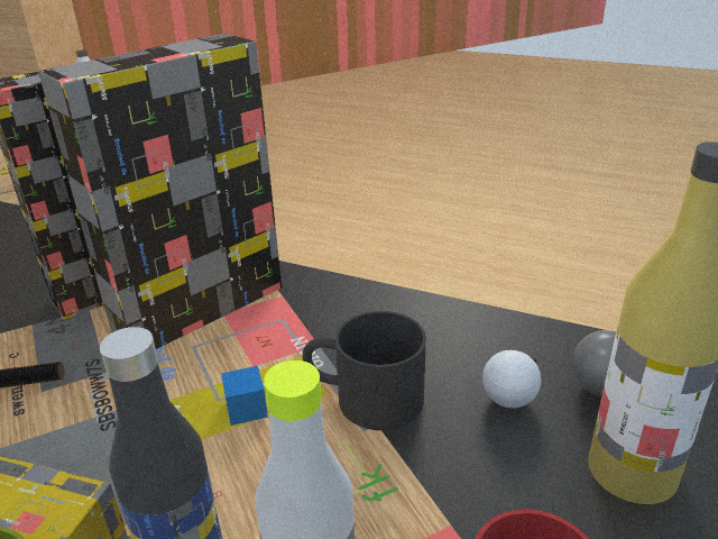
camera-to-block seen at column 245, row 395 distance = 63.4 cm
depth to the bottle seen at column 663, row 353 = 47.9 cm
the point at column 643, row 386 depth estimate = 50.1 cm
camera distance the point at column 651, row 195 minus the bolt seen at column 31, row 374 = 203.4 cm
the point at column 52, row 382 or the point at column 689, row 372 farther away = The point at column 52, row 382
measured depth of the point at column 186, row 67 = 64.8 cm
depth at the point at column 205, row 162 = 70.4 cm
